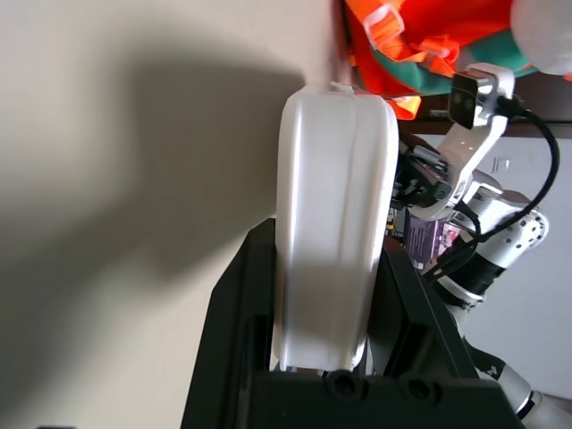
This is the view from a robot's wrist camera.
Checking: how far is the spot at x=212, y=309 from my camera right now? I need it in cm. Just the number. 8.2
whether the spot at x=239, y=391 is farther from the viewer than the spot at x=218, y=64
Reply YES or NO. NO
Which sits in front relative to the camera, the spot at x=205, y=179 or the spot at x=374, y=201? spot at x=374, y=201
